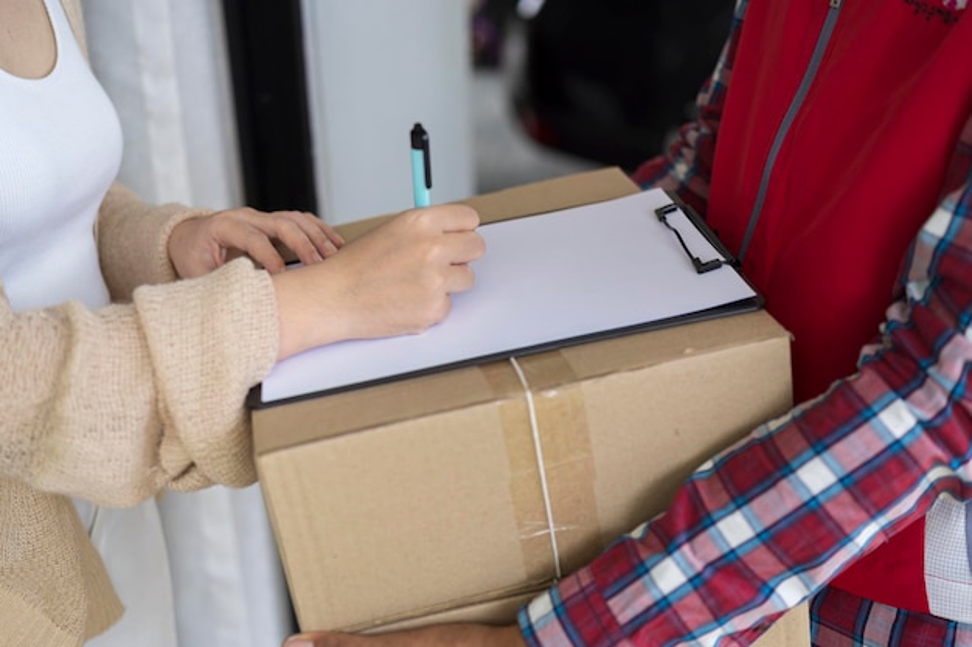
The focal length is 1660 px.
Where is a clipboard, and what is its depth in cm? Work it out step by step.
Location: (547, 297)
Opposite edges: (253, 390), (719, 245)
Size in pixels = sqrt((719 - 253)^2 + (390 - 245)^2) = 488 px
Physical size ≈ 31.0 cm
Distance = focal length * physical size / size in pixels = 1660 * 31.0 / 488 = 105.5 cm
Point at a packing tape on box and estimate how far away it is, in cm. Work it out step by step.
Location: (541, 467)
Opposite edges: (514, 357), (559, 579)
Size in pixels = sqrt((559 - 514)^2 + (579 - 357)^2) = 227 px
Physical size ≈ 13.3 cm
Distance = focal length * physical size / size in pixels = 1660 * 13.3 / 227 = 97.3 cm
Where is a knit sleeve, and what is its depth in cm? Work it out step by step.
Location: (137, 241)
Opposite edges: (121, 300), (146, 204)
Size in pixels = sqrt((146 - 121)^2 + (300 - 204)^2) = 99 px
Physical size ≈ 7.5 cm
Distance = focal length * physical size / size in pixels = 1660 * 7.5 / 99 = 125.8 cm
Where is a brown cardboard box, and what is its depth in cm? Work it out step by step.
Location: (477, 467)
Opposite edges: (286, 556), (784, 332)
Size in pixels = sqrt((784 - 286)^2 + (556 - 332)^2) = 546 px
Physical size ≈ 32.6 cm
Distance = focal length * physical size / size in pixels = 1660 * 32.6 / 546 = 99.1 cm
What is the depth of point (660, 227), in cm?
113.3
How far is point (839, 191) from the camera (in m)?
1.03
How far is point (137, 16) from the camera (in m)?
1.49
